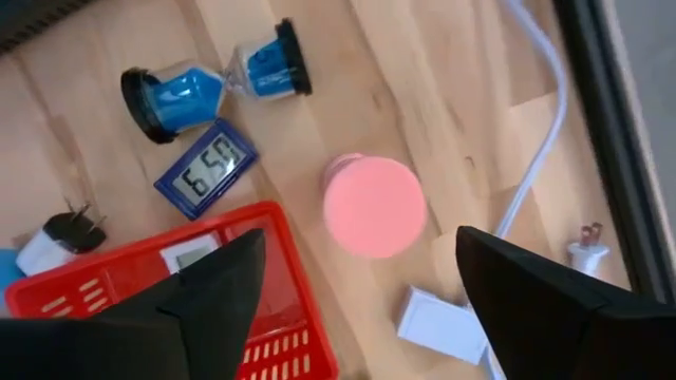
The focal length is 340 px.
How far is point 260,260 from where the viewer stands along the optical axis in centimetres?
9.6

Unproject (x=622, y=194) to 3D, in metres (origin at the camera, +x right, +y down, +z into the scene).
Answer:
(0.207, 0.006, 0.246)

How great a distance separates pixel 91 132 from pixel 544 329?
0.882ft

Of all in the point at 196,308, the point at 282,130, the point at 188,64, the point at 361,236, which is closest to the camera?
the point at 196,308

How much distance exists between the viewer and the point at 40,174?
0.750ft

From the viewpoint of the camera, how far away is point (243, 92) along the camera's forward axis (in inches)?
8.99

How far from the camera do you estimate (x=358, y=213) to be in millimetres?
146

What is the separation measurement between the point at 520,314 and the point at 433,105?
0.617 feet

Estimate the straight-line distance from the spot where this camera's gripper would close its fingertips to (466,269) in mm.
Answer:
29

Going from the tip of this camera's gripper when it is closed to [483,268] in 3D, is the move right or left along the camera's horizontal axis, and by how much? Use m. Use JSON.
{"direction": "right", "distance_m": 0.029}

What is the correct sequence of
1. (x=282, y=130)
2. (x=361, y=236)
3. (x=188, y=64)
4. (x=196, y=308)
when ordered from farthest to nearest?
(x=282, y=130) → (x=188, y=64) → (x=361, y=236) → (x=196, y=308)

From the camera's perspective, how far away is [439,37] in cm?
23.7

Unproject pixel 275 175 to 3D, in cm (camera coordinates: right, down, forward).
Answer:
(-4.3, -0.8, 24.0)

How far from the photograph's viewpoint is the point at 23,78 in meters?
0.22

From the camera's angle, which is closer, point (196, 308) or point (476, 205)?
point (196, 308)

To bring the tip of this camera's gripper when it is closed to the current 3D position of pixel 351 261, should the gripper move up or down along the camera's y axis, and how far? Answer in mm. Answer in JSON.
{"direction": "down", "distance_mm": 35}

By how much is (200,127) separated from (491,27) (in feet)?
0.70

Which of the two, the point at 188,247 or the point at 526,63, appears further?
the point at 526,63

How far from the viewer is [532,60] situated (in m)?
0.24

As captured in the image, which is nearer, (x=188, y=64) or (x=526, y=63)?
(x=188, y=64)

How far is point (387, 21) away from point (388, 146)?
8.5cm

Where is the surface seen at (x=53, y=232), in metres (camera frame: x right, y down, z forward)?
(-0.170, 0.027, 0.204)

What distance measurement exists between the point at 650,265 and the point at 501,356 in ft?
0.83

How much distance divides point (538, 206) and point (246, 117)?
221mm

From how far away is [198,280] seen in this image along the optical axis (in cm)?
7.0

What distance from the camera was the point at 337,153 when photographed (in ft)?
0.79

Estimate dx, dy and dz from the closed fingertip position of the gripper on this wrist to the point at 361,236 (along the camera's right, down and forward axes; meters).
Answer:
(0.000, 0.003, 0.037)
